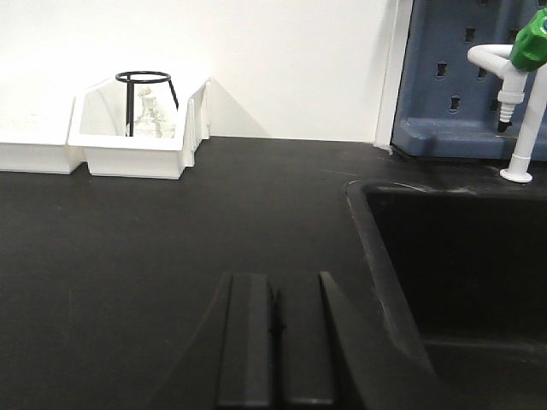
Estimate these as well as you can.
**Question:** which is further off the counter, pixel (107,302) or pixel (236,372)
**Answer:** pixel (236,372)

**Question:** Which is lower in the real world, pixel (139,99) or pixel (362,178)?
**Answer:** pixel (362,178)

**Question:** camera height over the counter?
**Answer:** approx. 9.8 inches

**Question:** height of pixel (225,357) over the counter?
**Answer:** approx. 7.3 inches

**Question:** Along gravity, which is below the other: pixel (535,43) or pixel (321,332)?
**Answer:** pixel (321,332)

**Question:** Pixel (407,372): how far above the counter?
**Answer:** approx. 7.5 inches

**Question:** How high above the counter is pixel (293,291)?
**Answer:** approx. 7.2 inches

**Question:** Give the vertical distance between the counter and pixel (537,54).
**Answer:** approx. 8.0 inches

